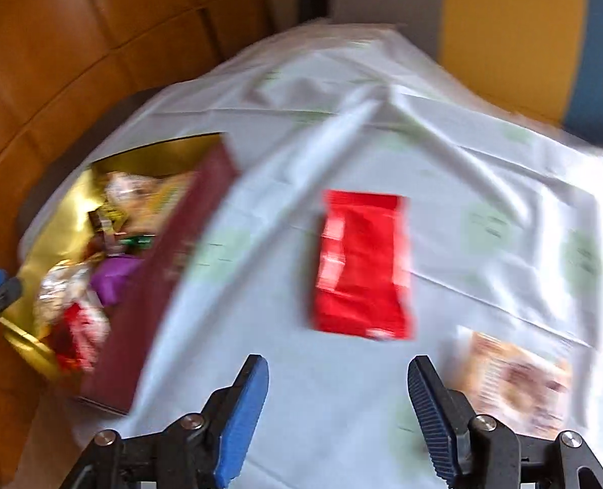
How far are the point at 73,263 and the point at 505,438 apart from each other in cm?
45.9

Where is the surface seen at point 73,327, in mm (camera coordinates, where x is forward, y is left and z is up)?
(220, 212, -67)

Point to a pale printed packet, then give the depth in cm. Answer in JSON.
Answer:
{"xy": [517, 382], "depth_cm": 13.3}

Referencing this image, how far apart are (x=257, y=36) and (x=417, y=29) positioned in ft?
2.689

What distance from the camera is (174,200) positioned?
0.944ft

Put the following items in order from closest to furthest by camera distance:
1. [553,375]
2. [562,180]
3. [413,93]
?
[553,375]
[562,180]
[413,93]

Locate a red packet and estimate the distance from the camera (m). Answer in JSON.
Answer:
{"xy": [365, 261], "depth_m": 0.210}

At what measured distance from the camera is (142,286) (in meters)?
0.207

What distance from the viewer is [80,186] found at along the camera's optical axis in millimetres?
379

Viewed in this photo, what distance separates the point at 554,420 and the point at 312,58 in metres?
0.563

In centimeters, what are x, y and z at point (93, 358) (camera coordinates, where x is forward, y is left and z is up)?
(20.7, 18.0, -8.8)

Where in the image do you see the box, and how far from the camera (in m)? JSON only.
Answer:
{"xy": [172, 270], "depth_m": 0.240}

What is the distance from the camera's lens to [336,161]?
12.08 inches

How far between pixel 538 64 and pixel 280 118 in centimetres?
69.9

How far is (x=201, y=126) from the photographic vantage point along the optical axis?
43.8 centimetres

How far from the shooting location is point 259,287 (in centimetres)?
23.3

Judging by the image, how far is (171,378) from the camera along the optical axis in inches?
8.08

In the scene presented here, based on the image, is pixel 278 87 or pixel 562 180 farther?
pixel 278 87

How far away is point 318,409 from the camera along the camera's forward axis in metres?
0.171

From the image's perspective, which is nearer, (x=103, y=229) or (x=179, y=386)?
(x=179, y=386)
